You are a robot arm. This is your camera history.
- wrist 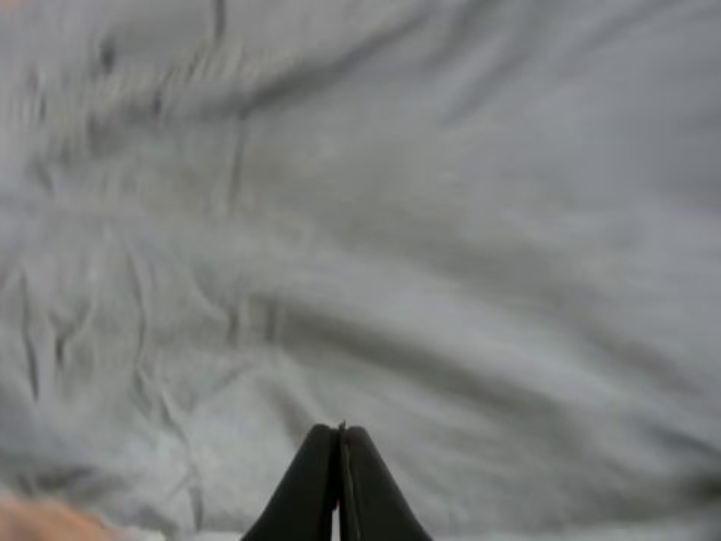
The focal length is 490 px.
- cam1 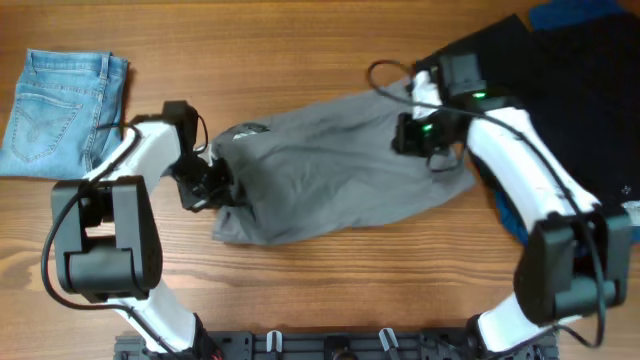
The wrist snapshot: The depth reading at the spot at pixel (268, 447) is 23 centimeters.
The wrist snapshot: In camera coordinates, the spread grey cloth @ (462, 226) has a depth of 18 centimeters.
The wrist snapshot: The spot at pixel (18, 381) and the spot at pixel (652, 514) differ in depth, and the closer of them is the spot at pixel (652, 514).
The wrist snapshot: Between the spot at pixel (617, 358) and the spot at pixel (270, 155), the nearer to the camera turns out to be the spot at pixel (617, 358).
